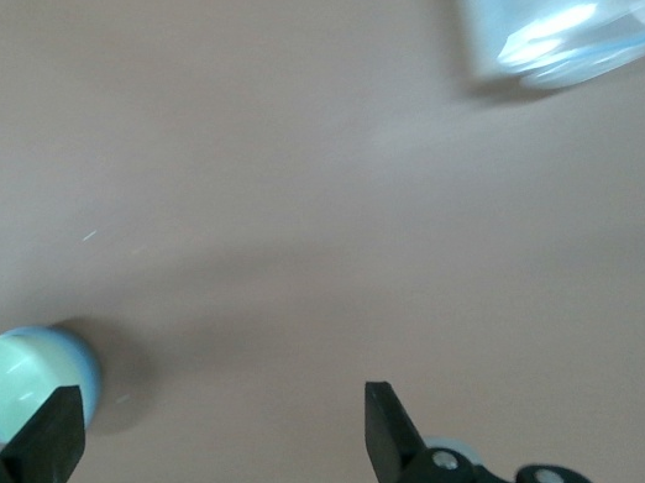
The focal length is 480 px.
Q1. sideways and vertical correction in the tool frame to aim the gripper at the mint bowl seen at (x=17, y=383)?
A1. 21.6 cm to the left, 13.2 cm down.

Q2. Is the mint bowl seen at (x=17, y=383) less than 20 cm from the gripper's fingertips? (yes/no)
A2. No.

